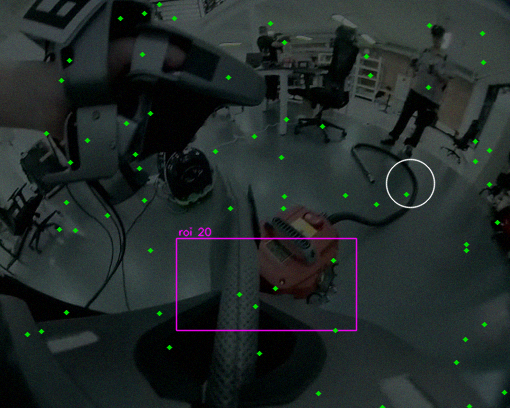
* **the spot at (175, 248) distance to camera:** 0.84 m
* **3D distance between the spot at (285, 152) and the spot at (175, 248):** 1.29 m
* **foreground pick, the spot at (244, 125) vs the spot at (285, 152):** the spot at (285, 152)
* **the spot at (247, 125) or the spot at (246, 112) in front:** the spot at (247, 125)
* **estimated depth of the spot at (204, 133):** 2.08 m
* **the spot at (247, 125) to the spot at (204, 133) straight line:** 0.63 m
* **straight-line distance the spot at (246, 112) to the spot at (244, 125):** 0.81 m
